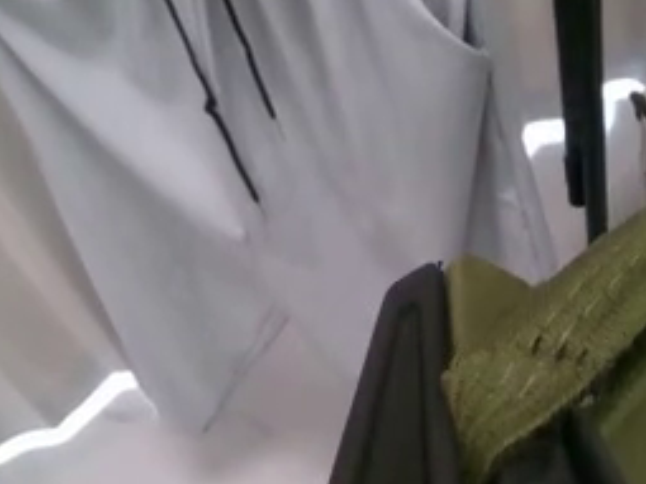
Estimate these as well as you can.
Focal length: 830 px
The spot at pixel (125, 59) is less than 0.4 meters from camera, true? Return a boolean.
False

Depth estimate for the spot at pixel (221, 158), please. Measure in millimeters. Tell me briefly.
Looking through the camera, the spot at pixel (221, 158) is about 631 millimeters away.

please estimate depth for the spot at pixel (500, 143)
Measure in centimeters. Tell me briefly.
From the lens, the spot at pixel (500, 143) is about 56.7 centimeters away.

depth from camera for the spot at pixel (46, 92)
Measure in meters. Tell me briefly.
From where the picture was taken, the spot at pixel (46, 92) is about 0.618 meters away.

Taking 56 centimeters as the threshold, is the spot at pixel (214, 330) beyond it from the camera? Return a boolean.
True

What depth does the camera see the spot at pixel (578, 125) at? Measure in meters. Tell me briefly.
From where the picture was taken, the spot at pixel (578, 125) is about 0.807 meters away.

